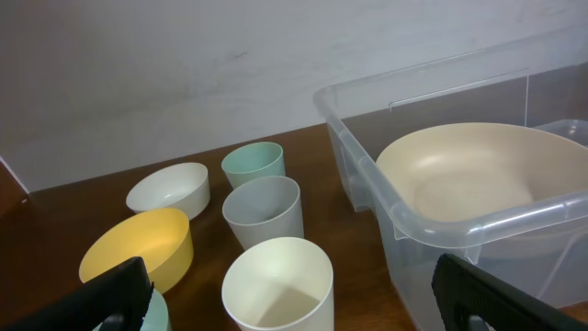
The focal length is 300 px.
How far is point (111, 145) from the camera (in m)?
0.61
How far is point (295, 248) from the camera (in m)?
0.23
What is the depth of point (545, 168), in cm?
29.9
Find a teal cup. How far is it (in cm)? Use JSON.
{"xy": [254, 161], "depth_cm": 39.9}
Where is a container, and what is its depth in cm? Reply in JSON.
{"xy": [515, 83], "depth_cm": 39.3}
